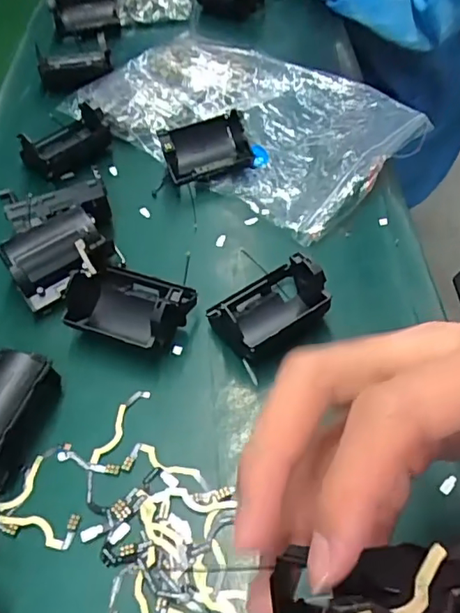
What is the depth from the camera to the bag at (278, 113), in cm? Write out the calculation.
Edge pixels: (59, 106), (430, 127)
Real size across the line of sight ≈ 33.4 cm
Apparent size = √((430 - 59)² + (127 - 106)²) = 372 px
Focal length ≈ 540 px
Distance = focal length · real size / apparent size = 540 · 33.4 / 372 = 48.5 cm
